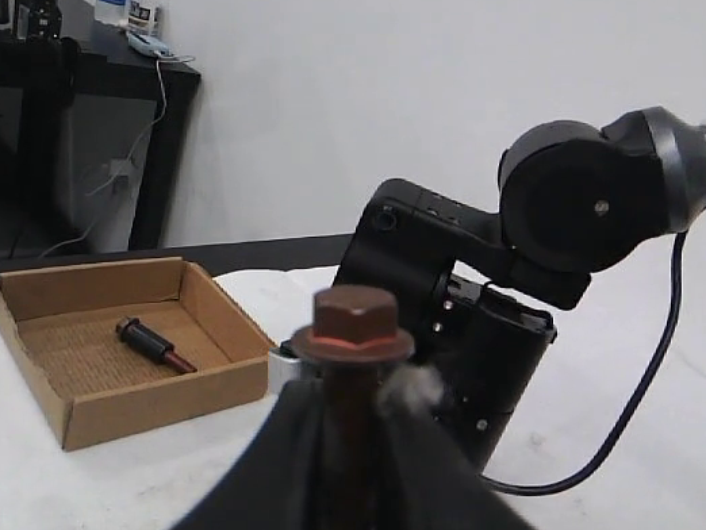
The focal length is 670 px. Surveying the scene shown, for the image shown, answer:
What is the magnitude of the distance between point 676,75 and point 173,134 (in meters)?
1.062

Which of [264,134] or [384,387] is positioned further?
[264,134]

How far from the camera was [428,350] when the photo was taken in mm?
330

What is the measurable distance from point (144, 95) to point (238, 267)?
0.798 metres

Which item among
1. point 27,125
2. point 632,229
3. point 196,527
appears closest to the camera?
point 196,527

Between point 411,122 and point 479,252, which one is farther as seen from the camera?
point 411,122

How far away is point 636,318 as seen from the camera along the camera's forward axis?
2.636ft

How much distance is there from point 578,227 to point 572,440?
13.22 inches

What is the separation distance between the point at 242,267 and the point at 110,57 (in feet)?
2.592

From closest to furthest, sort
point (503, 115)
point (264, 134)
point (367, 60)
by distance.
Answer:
point (503, 115) → point (367, 60) → point (264, 134)

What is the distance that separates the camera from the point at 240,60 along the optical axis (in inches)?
51.20

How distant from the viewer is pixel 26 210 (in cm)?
208.6

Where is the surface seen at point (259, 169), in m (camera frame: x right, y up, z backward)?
(-0.185, 0.188, -1.304)

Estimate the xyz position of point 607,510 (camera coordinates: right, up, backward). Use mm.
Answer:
(189, -182, -513)

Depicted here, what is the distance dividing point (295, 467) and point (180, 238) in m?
1.530

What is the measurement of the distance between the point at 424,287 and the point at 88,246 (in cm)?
169.3

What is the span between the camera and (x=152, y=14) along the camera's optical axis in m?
1.469

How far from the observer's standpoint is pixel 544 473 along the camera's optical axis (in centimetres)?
53.0

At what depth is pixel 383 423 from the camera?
10.1 centimetres

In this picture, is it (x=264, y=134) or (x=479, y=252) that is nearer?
(x=479, y=252)

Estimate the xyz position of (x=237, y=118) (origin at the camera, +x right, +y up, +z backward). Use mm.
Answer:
(-233, 296, -1331)

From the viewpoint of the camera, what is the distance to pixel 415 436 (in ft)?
0.314

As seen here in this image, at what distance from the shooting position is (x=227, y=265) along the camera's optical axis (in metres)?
0.689
